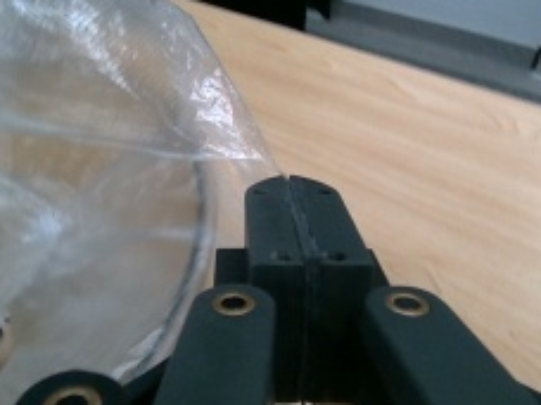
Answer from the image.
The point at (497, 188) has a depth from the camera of 34.7 cm.
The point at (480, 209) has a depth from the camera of 33.2 cm.
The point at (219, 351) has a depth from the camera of 6.2 cm.
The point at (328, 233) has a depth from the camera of 9.0 cm.
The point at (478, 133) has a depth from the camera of 39.0 cm.
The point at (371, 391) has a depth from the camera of 7.4 cm.
